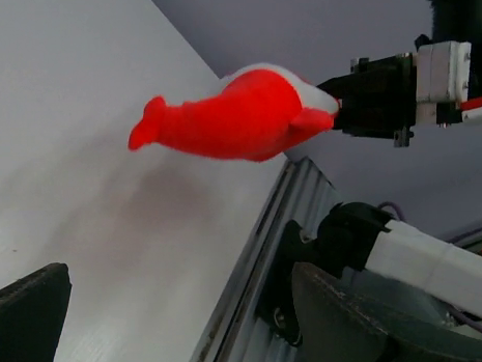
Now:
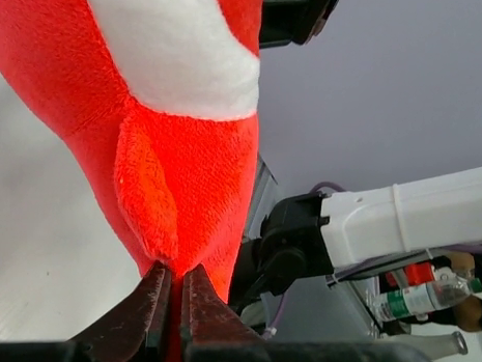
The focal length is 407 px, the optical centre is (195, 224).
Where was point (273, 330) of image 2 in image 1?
hidden
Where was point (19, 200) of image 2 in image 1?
[130, 224]
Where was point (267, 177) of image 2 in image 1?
[325, 183]
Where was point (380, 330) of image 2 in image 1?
[458, 322]
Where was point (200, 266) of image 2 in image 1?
moved
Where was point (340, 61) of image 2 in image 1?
hidden
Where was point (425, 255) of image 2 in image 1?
out of view
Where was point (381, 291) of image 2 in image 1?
hidden
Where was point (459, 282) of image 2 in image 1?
out of view
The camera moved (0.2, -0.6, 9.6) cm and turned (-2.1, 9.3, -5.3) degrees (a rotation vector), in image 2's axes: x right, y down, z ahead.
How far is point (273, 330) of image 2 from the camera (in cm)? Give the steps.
Same point in image 1: hidden, so can't triangulate
Estimated depth: about 53.5 cm
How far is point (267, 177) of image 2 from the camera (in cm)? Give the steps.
Same point in image 1: (325, 183)
Lens distortion: small
With the camera's turn undone = (325, 183) rotated by (2.1, -9.3, 5.3) degrees = (259, 179)
Disparity in x = 259 - 267 = -8 px, too small to triangulate
Estimated depth: about 71.1 cm
